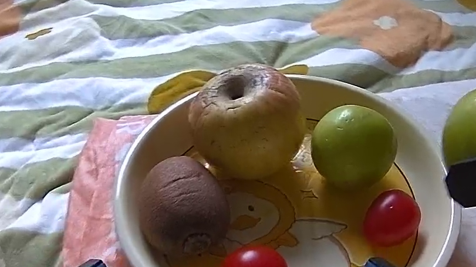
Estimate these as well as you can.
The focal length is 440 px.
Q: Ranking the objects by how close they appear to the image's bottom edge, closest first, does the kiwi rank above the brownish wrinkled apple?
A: yes
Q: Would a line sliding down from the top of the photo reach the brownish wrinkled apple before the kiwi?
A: yes
